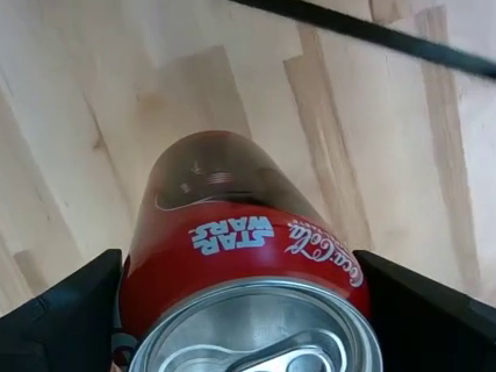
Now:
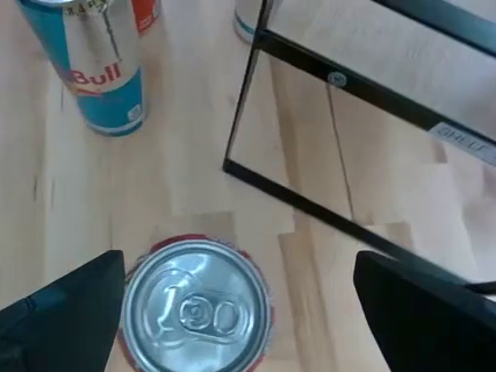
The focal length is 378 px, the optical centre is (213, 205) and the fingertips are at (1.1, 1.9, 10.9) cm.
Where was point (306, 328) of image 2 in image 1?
[325, 162]
